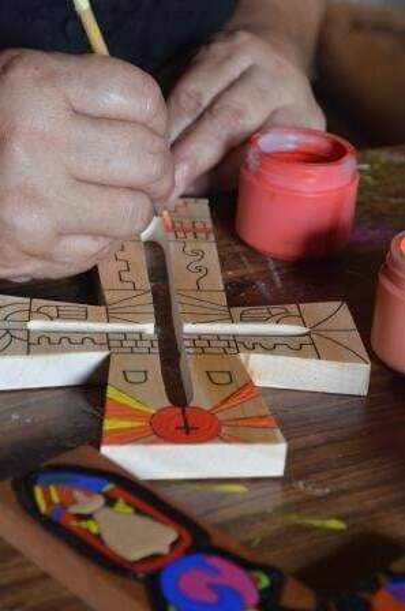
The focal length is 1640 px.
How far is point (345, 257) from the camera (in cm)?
82.2
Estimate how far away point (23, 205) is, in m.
0.736
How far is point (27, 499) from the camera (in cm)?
61.2
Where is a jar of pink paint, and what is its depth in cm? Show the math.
Pixel: (297, 194)
Opposite edges: (282, 258), (311, 130)
Apparent size = √((311 − 282)² + (258 − 130)²) = 131 px
Physical size ≈ 6.5 cm
Distance from the camera = focal length × physical size ÷ apparent size = 1640 × 6.5 ÷ 131 = 81.4 cm
